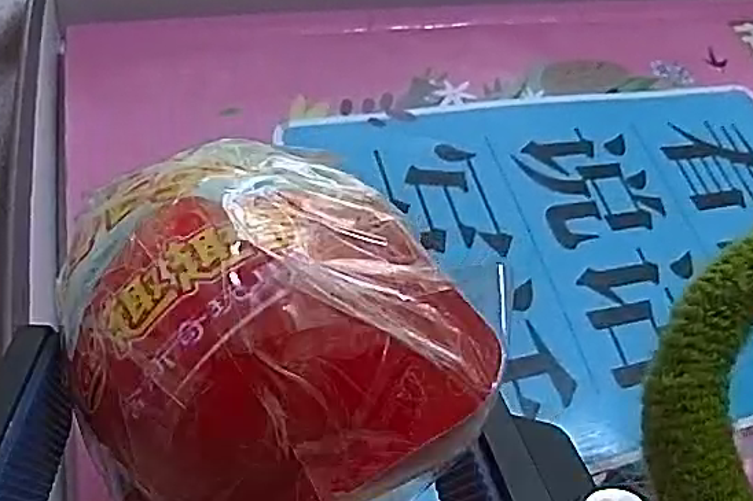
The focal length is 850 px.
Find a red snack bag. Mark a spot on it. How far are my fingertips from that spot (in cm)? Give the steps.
Where the fingertips would meet: pixel (250, 349), depth: about 13.1 cm
Red snack bag: pixel (276, 360), depth: about 8.9 cm
Ahead = object depth - fingertip depth = 8.9 - 13.1 = -4.2 cm
Right of the fingertips: about 0.3 cm
Down from the fingertips: about -1.0 cm
Distance = sqrt(ahead^2 + right^2 + down^2) = sqrt((-4.2)^2 + 0.3^2 + (-1.0)^2) = 4.3 cm
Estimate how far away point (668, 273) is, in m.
0.202
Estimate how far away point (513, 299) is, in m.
0.197
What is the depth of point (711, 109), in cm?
25.0
